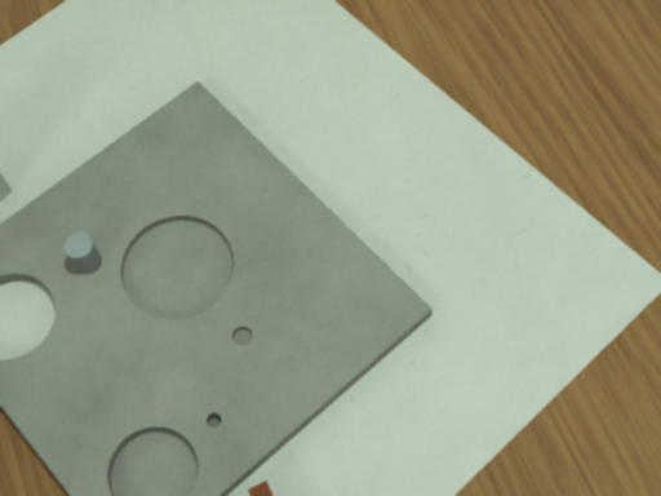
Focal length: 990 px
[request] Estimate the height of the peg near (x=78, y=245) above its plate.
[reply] 2 centimetres
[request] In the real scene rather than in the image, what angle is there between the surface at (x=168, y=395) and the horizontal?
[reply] 0 degrees
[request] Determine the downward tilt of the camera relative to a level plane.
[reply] 64 degrees
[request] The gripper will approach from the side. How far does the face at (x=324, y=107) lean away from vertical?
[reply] 90 degrees
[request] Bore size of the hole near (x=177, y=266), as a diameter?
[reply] 5 centimetres
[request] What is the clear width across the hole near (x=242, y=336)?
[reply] 1 centimetre
